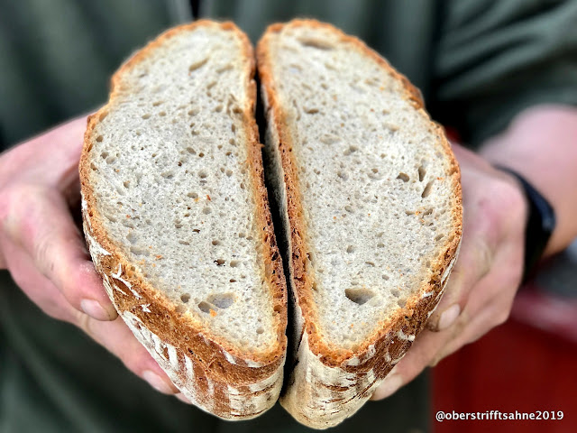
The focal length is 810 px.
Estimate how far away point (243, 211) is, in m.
0.402
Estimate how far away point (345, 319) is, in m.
0.376
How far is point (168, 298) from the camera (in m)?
0.370
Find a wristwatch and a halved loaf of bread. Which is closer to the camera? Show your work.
Wristwatch: at (535, 223), depth ≈ 47.9 cm
Halved loaf of bread: at (354, 211), depth ≈ 40.5 cm
Compare the depths: 40.5 < 47.9
Closer: halved loaf of bread
